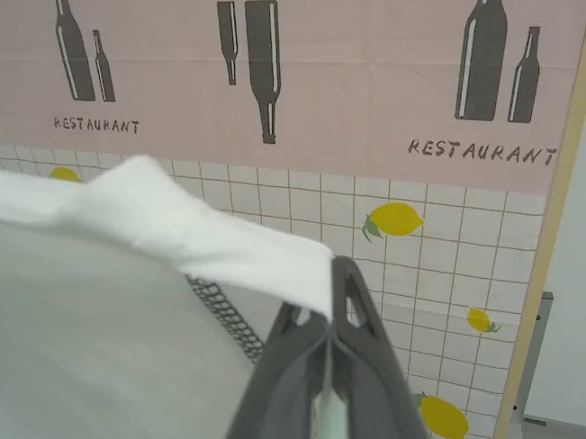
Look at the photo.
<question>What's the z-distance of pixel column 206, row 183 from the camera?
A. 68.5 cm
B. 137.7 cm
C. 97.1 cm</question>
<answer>A</answer>
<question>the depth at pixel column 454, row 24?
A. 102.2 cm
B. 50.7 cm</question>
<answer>B</answer>
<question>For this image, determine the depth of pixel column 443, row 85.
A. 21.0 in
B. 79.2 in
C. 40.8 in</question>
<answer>A</answer>
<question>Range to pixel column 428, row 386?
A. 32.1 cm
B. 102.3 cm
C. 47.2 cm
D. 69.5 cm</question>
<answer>D</answer>
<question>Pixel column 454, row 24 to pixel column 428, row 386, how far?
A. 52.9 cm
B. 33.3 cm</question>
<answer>A</answer>
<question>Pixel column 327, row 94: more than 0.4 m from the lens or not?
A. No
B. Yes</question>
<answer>B</answer>
